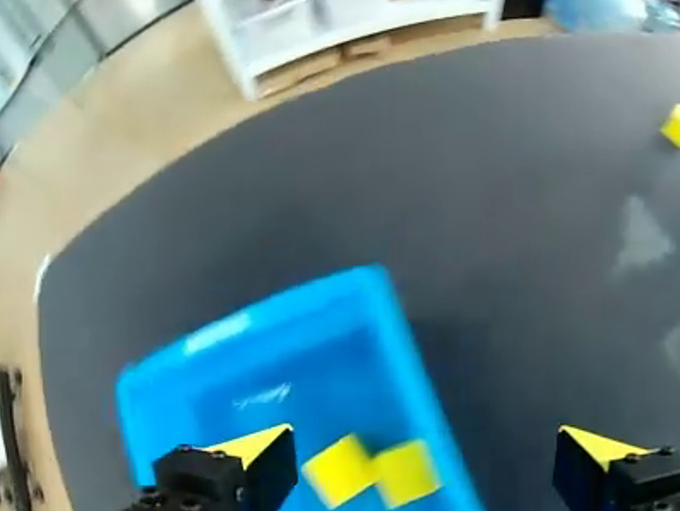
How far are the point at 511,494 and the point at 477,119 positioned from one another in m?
0.287

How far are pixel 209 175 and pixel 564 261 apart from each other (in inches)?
11.84

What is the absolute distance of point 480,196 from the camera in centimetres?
24.7

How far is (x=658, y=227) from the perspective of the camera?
20.7 cm

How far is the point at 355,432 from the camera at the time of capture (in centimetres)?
20.3

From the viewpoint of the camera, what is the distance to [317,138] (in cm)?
29.8

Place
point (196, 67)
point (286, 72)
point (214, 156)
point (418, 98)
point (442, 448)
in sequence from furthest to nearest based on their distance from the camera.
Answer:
1. point (196, 67)
2. point (286, 72)
3. point (214, 156)
4. point (418, 98)
5. point (442, 448)

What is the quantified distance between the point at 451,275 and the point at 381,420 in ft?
0.344

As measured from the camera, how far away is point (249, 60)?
128.5cm

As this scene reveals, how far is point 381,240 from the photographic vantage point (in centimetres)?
24.9

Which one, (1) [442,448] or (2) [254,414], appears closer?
(1) [442,448]

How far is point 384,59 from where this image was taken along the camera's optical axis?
4.405 feet

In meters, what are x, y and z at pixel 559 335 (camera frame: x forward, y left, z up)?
(0.198, -0.141, -0.050)

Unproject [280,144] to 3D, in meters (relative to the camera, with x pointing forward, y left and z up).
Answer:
(0.305, 0.055, 0.096)

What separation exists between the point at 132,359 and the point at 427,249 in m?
0.257

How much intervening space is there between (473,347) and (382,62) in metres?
1.415

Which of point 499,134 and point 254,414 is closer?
point 254,414

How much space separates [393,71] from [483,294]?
0.231 metres

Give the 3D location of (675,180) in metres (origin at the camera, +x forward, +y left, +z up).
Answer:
(0.217, -0.295, 0.083)

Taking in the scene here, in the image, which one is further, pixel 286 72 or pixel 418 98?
pixel 286 72

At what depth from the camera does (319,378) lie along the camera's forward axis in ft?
0.721

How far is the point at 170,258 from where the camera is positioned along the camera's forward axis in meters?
0.288

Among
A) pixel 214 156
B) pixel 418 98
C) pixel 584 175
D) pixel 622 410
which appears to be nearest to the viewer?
pixel 622 410
